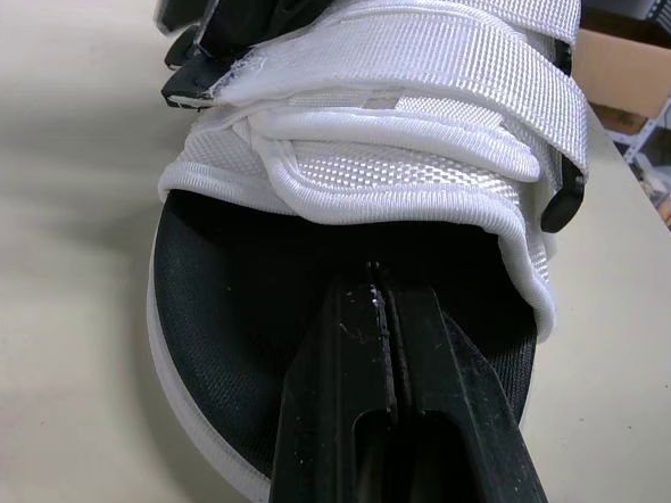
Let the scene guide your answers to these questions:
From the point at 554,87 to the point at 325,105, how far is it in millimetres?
52

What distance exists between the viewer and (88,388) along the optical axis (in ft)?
0.32

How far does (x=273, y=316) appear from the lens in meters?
0.10

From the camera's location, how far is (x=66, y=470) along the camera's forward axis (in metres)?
0.09

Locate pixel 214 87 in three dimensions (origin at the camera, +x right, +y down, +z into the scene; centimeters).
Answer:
(-2.9, -3.9, 10.4)

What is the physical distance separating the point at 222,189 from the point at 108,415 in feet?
0.18

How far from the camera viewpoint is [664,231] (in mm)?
177

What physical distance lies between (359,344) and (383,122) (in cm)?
4.2

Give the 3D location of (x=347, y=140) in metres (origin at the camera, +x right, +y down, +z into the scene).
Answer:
(0.002, -0.021, 0.085)

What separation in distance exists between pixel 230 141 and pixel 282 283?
0.04 m

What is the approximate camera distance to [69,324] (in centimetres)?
10.7

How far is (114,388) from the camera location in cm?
9.9

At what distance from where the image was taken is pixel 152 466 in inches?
3.54

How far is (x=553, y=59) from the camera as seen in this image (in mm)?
112

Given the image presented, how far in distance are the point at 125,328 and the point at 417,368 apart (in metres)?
0.08

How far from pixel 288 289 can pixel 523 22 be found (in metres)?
0.09

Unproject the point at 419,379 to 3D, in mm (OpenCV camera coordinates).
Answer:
(11, 17, 60)

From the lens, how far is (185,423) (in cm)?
8.9

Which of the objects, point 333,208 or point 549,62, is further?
point 549,62
